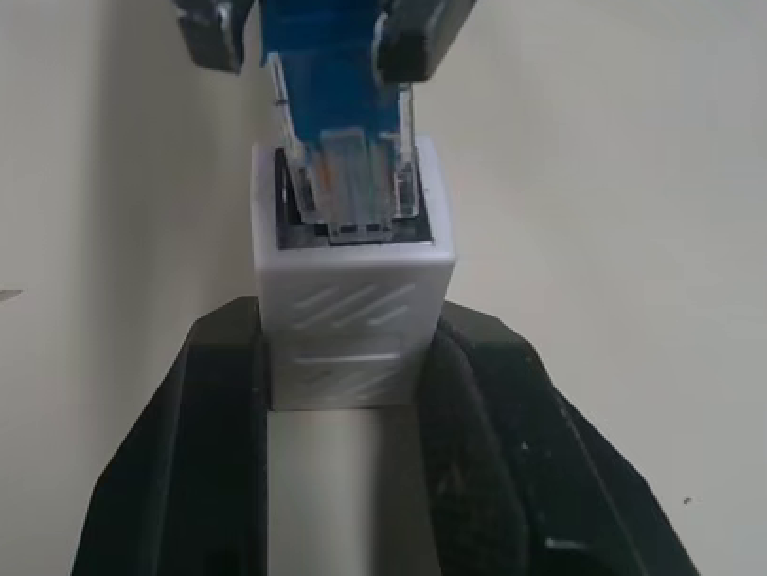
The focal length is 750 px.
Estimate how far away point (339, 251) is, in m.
0.075
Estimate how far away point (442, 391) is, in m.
0.081
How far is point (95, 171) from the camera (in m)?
0.121
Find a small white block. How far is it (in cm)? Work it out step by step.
Pixel: (347, 309)
Opposite edges: (256, 280), (451, 268)
Apparent size = √((451 − 256)² + (280 − 268)²) = 195 px
Real size ≈ 2.0 cm
Depth = focal length × real size / apparent size = 750 × 2.0 / 195 = 7.7 cm
